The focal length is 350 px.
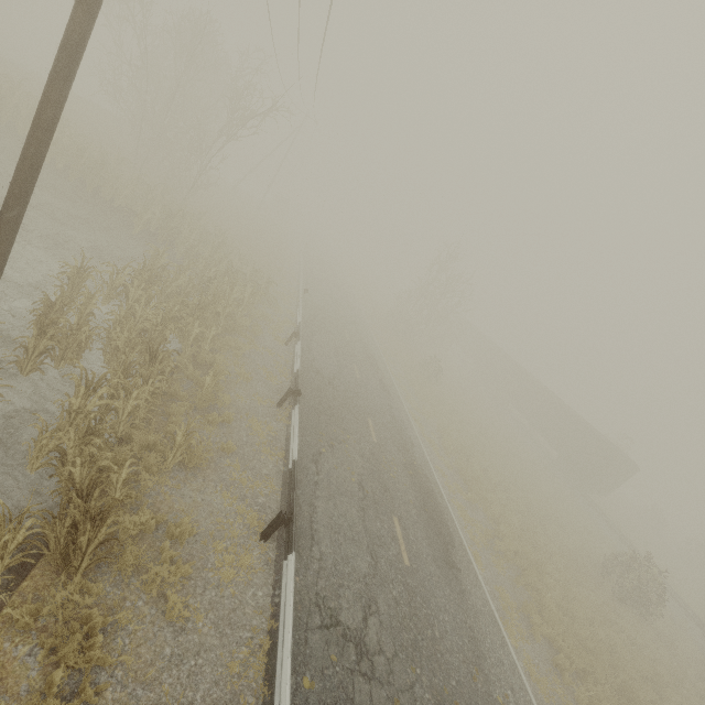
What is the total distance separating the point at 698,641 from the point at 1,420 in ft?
110

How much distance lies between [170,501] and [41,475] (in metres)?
2.16

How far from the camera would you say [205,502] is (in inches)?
293

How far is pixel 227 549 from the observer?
6.94 metres

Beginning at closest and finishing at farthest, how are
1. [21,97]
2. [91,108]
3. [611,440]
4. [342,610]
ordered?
[342,610] → [21,97] → [91,108] → [611,440]

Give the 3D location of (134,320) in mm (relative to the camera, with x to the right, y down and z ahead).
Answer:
(-6095, -910, 9875)

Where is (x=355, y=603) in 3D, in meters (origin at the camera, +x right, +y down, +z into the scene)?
(0.06, 5.36, 7.54)

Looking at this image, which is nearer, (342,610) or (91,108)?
(342,610)

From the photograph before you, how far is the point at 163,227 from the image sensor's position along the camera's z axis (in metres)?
16.8

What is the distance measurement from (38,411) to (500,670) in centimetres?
1212

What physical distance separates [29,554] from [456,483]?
15.4 m

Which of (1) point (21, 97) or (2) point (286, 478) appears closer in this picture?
(2) point (286, 478)

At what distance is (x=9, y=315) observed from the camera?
8391 mm

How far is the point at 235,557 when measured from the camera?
272 inches

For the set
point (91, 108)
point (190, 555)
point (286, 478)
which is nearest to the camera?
point (190, 555)

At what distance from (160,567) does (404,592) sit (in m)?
5.92

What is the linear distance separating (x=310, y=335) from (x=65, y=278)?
10.8 m

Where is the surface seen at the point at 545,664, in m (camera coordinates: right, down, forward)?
(5.71, 9.22, 10.41)

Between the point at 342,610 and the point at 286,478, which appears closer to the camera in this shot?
the point at 342,610

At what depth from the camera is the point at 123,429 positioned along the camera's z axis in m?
7.41

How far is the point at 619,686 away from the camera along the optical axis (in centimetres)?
1192

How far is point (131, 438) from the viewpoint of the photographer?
7.49 metres
